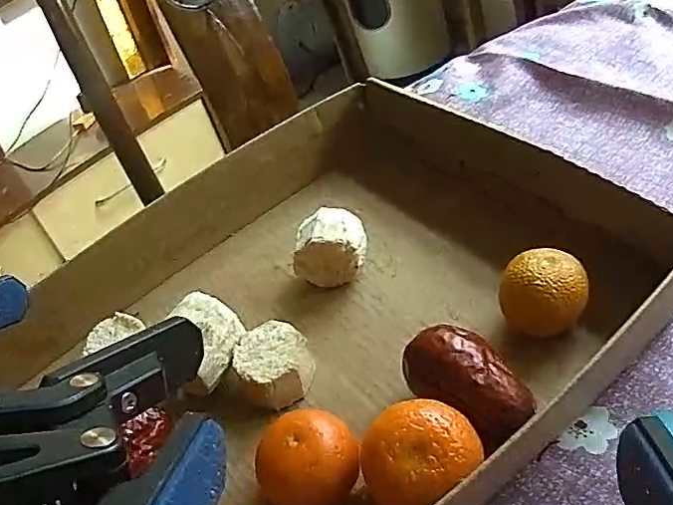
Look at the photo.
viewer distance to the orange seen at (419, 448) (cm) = 16.8
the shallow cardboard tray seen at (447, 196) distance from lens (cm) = 29.2
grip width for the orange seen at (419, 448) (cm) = 3.5
